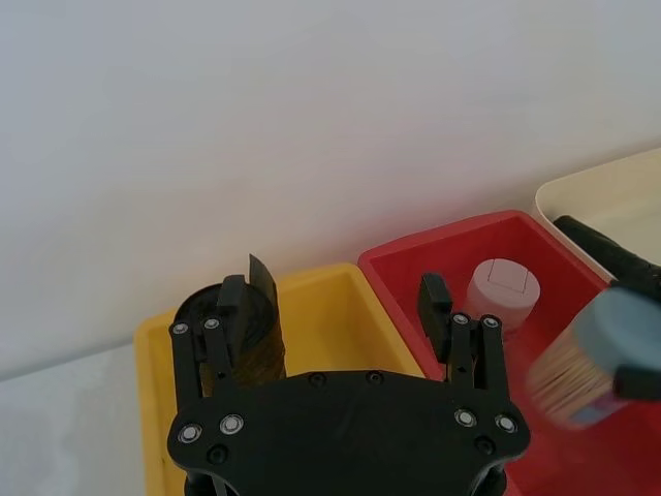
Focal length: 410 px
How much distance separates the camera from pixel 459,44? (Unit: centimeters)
31.0 cm from the camera.
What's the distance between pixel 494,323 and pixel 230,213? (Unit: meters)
They're about 0.228 m apart.
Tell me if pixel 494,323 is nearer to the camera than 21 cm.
yes
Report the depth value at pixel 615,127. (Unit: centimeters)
The depth is 45.8 cm.
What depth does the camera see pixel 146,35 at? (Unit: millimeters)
I'd say 220 mm.
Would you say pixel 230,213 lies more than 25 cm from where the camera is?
yes
